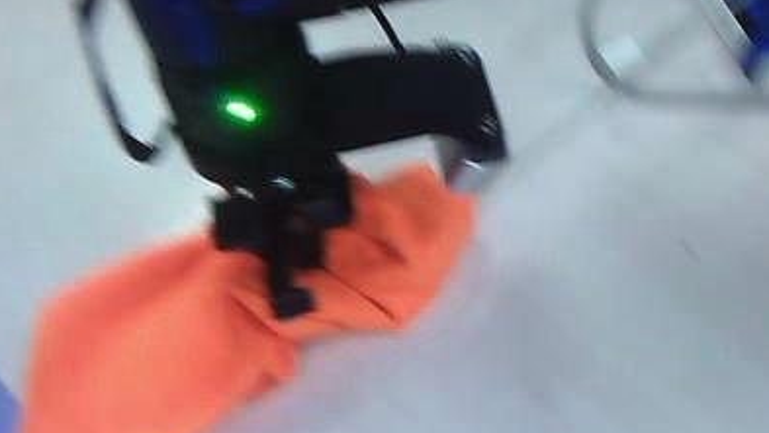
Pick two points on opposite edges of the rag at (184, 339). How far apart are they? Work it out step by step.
True size ~ 23.0 cm
Opposite edges: (23, 409), (474, 215)
Size in the image = sqrt((474 - 23)**2 + (409 - 215)**2) = 491 px
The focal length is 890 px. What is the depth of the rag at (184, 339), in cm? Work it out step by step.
Depth = focal length * true size / size in the image = 890 * 23.0 / 491 = 41.7 cm
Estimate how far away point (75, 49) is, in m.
0.532
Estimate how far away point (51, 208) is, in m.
0.476
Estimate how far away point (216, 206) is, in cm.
35.3
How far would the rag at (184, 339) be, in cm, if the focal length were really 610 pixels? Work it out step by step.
Depth = focal length * true size / size in the image = 610 * 23.0 / 491 = 28.6 cm
